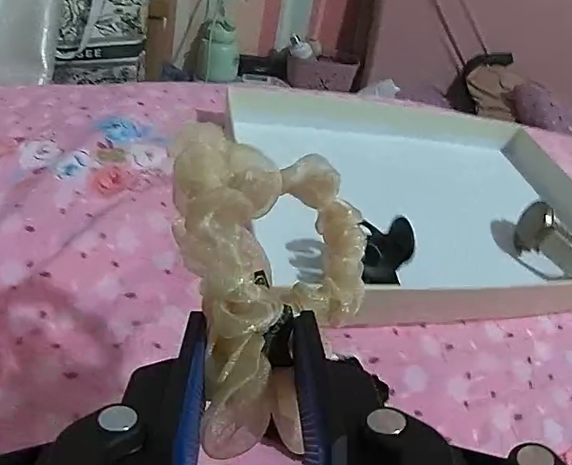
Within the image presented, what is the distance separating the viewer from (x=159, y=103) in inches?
17.13

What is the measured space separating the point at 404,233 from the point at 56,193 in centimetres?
22.3

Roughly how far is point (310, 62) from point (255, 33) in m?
0.178

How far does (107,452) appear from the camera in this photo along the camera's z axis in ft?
0.230

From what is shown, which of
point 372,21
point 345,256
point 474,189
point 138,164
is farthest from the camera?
point 372,21

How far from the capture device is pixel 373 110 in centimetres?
45.9

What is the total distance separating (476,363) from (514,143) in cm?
32.1

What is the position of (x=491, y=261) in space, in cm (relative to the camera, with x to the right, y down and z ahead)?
(15.5, 2.3, 35.2)

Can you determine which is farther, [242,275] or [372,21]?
[372,21]

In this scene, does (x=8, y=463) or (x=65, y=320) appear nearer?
(x=8, y=463)

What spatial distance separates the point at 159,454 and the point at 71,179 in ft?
0.912

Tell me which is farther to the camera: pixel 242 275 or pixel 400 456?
pixel 242 275

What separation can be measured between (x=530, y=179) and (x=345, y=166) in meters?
0.216

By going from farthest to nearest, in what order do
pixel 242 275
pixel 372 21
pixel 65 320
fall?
pixel 372 21
pixel 65 320
pixel 242 275

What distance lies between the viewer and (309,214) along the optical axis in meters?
0.353

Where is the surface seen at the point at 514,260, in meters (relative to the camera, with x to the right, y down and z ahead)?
(0.180, 0.024, 0.359)

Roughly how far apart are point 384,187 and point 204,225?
31.0cm

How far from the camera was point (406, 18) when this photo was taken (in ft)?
4.025

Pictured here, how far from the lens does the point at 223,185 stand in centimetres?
11.1

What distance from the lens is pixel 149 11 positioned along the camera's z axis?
945 mm

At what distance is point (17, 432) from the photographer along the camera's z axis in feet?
0.592

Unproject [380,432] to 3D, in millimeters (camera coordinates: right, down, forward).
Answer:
(16, 33, 77)

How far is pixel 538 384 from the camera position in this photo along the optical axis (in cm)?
26.5
